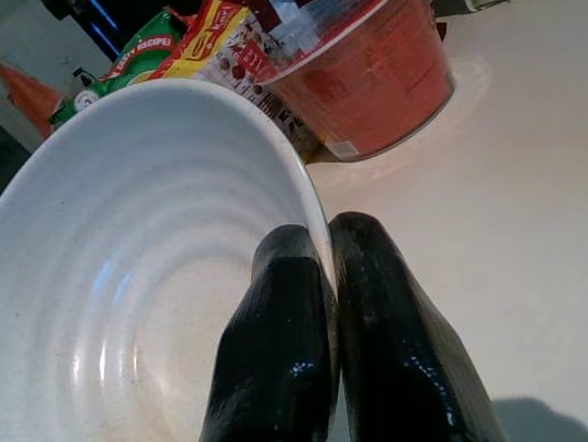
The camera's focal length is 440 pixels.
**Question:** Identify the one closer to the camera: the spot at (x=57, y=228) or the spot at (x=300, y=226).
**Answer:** In this photo, of the spot at (x=57, y=228) and the spot at (x=300, y=226), the one closer to the camera is the spot at (x=300, y=226).

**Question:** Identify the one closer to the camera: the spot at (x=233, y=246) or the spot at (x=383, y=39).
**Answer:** In this photo, of the spot at (x=233, y=246) and the spot at (x=383, y=39), the one closer to the camera is the spot at (x=233, y=246).

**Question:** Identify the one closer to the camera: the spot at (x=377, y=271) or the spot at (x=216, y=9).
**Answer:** In this photo, of the spot at (x=377, y=271) and the spot at (x=216, y=9), the one closer to the camera is the spot at (x=377, y=271).

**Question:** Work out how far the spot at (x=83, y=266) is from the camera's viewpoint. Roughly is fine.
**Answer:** The distance between the lens and the spot at (x=83, y=266) is 0.18 m.

